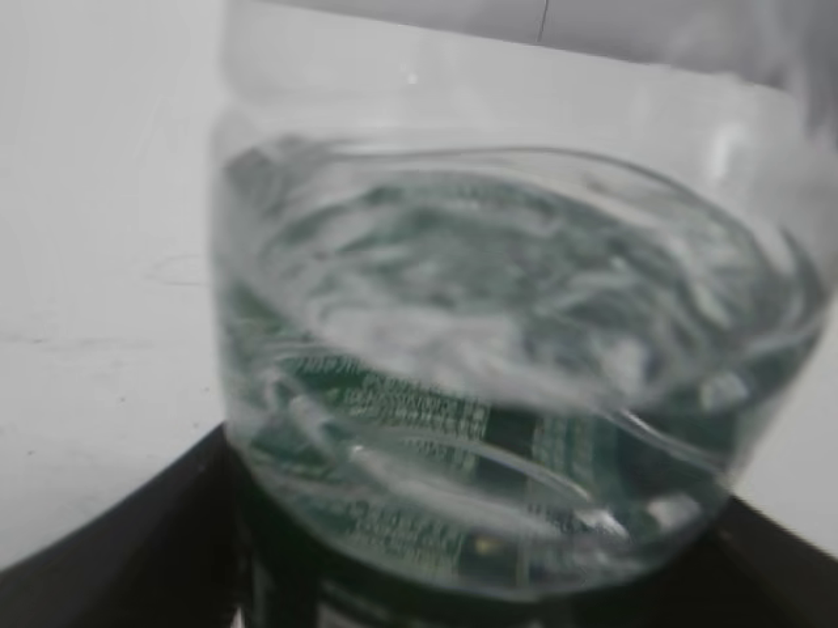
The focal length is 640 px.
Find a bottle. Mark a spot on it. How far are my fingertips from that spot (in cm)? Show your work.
Where the fingertips would meet: at (431, 462), depth: about 12.0 cm
Bottle: at (521, 284), depth: about 22.7 cm
Ahead = object depth - fingertip depth = 22.7 - 12.0 = 10.7 cm
Right of the fingertips: about 3.4 cm
Down from the fingertips: about -3.5 cm
Total distance = sqrt(ahead^2 + right^2 + down^2) = sqrt(10.7^2 + 3.4^2 + (-3.5)^2) = 11.8 cm
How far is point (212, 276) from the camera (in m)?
0.215
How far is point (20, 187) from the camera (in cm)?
25.0
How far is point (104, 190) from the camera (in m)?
0.255
